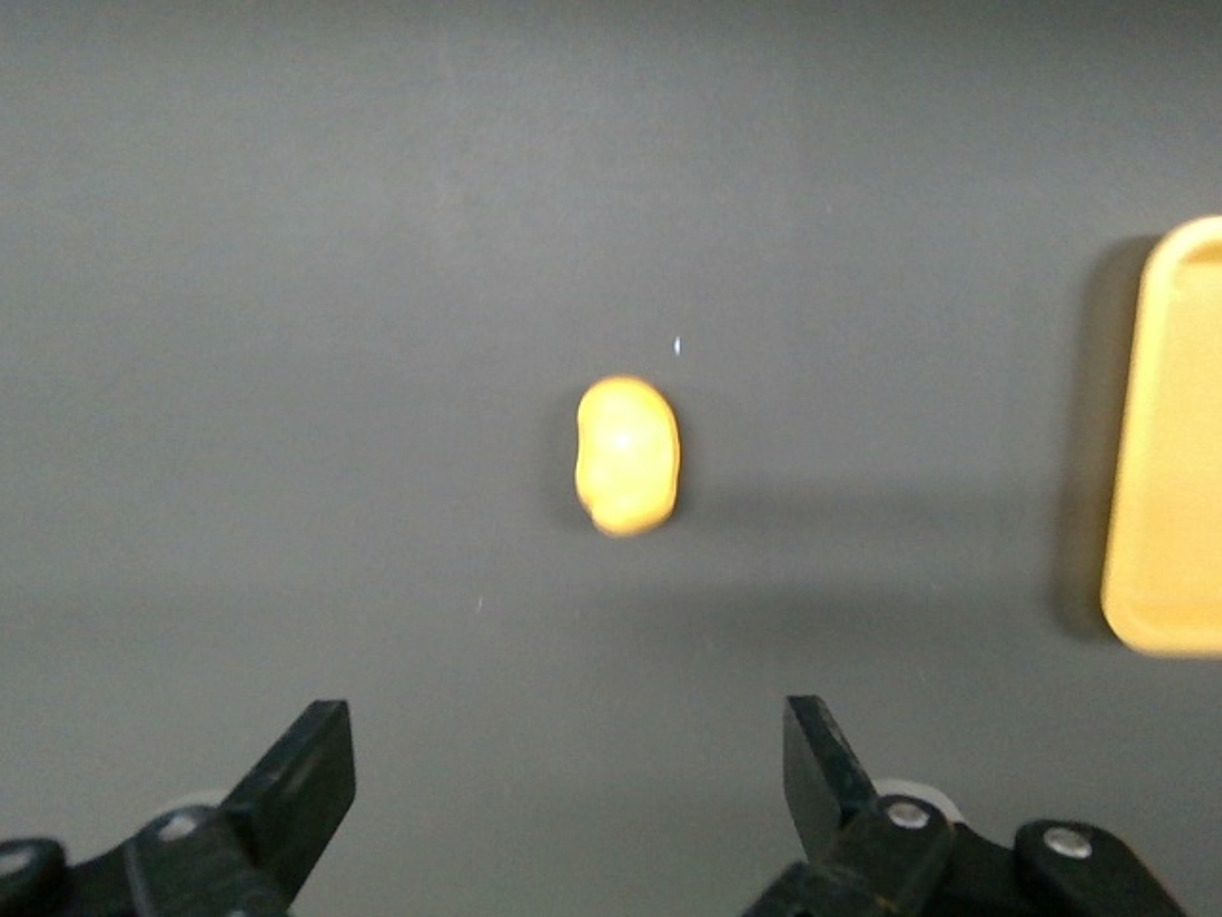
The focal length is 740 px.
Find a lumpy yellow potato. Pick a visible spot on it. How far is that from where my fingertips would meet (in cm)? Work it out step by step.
Where the fingertips would meet: pixel (570, 746), depth ~ 16.4 cm
Lumpy yellow potato: pixel (625, 476), depth ~ 43.7 cm
Ahead = object depth - fingertip depth = 43.7 - 16.4 = 27.3 cm
Right of the fingertips ~ 1.5 cm
Down from the fingertips ~ -5.6 cm
Straight-line distance = sqrt(ahead**2 + right**2 + down**2) = sqrt(27.3**2 + 1.5**2 + (-5.6)**2) = 27.9 cm
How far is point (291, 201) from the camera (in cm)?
46.7
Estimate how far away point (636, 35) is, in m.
0.442
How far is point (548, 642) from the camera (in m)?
0.513
